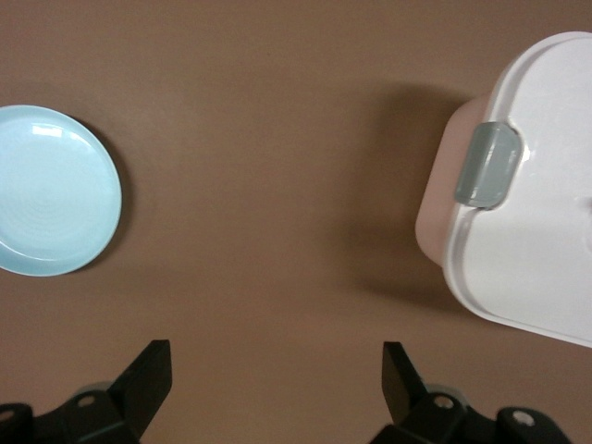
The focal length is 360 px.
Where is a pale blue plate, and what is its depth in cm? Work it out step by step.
Location: (60, 189)
Edges: (60, 113), (60, 273)
Size in pixels = 273 - 113 = 160 px
Actual size ≈ 17.7 cm
Distance = focal length * actual size / size in pixels = 360 * 17.7 / 160 = 39.8 cm
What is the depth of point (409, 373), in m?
0.12
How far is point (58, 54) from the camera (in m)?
0.39
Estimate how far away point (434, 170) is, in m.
0.40
